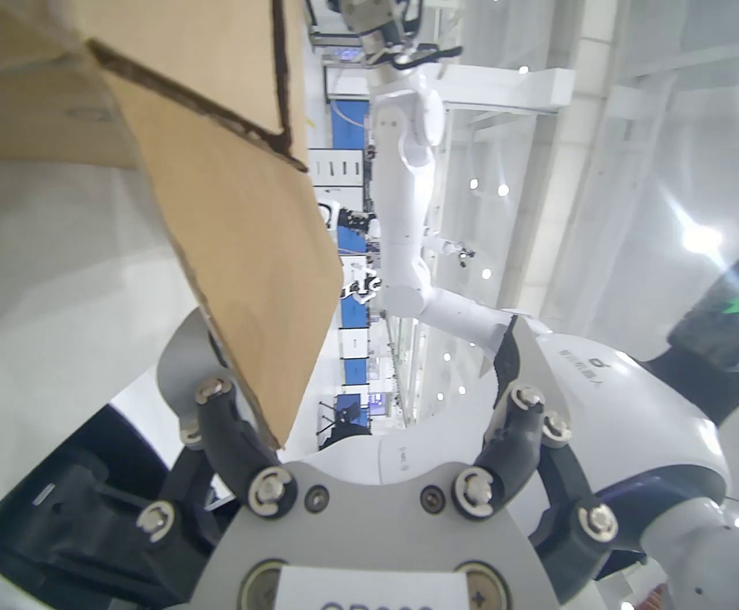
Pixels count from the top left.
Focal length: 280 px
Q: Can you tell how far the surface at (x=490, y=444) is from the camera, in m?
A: 0.07
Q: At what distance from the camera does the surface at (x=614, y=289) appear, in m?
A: 4.35
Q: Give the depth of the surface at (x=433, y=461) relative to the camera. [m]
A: 0.38
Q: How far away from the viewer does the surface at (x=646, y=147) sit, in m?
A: 3.53
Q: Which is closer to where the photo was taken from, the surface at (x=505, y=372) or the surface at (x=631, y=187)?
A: surface at (x=505, y=372)
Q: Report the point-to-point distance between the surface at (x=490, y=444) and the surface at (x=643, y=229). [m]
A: 5.46
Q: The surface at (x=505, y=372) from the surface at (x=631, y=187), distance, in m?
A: 5.55
